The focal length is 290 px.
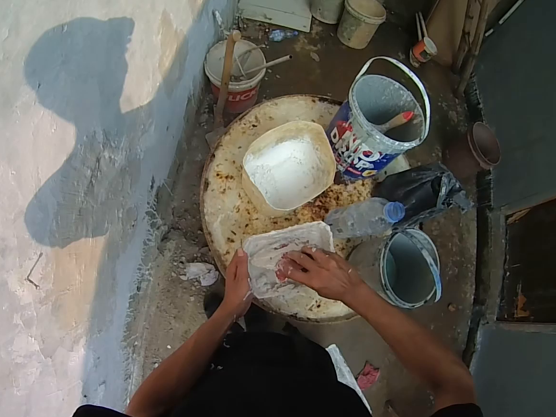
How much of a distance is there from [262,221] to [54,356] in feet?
1.965

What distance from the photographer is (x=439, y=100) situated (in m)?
2.092

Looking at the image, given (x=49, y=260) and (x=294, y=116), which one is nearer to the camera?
(x=49, y=260)

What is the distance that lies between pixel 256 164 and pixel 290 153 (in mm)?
90

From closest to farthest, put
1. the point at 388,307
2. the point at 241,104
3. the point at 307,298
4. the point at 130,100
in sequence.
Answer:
the point at 388,307, the point at 307,298, the point at 130,100, the point at 241,104

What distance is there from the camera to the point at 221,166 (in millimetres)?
660

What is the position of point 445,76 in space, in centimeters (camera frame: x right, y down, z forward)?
(156.9, -121.3, 218.0)

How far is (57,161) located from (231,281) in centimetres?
40.7

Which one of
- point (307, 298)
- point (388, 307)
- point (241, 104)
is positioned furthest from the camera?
point (241, 104)

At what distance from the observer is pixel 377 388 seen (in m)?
1.484

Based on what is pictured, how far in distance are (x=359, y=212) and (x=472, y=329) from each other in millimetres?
1955

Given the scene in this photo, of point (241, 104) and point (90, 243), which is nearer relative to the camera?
point (90, 243)

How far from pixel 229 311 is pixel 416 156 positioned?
1837 millimetres

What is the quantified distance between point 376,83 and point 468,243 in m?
1.719

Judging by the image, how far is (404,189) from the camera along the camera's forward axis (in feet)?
1.968

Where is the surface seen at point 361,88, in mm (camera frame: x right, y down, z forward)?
(204, -286, 641)

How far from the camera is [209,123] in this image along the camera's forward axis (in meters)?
1.626

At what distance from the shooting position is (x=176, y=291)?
1.370 m

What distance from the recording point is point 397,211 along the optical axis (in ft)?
1.491

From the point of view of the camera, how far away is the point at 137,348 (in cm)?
116.0

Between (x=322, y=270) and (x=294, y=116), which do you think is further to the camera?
(x=294, y=116)

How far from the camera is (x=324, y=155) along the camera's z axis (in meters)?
0.616

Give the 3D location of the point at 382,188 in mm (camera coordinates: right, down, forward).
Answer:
(252, -50, 675)
